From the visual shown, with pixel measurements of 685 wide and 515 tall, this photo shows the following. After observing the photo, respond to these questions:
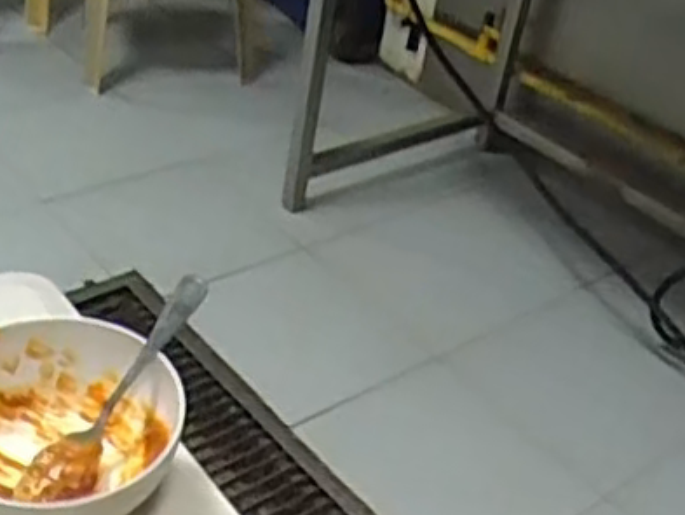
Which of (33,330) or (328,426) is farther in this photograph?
(328,426)

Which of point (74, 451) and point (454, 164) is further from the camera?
point (454, 164)

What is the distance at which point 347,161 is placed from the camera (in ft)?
8.89

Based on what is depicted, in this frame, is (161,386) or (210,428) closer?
(161,386)

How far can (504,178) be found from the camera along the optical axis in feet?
9.02

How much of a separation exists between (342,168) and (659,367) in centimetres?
92.8

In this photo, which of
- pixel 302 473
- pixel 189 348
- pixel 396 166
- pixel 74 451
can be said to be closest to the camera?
pixel 74 451

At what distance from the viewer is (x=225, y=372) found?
2.07m

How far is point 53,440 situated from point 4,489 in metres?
0.05

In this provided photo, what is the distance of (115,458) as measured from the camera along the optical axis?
2.286 ft

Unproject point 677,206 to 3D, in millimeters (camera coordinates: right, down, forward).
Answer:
(893, -136, 2839)

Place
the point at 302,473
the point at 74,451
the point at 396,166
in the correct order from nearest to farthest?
the point at 74,451
the point at 302,473
the point at 396,166

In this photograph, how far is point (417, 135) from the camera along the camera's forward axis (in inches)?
110.71

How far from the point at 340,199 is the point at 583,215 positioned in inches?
25.14

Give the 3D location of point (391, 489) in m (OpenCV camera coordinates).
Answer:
(0.098, 0.468, 2.146)

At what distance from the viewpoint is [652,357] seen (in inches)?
86.98

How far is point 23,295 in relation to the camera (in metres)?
0.86

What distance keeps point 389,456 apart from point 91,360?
1470 mm

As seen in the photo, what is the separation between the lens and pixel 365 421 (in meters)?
2.10

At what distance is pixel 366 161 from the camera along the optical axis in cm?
271.1

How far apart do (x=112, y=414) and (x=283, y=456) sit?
1.23m

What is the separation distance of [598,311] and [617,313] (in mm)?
95

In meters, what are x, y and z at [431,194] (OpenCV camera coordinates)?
(0.232, -0.165, 2.760)
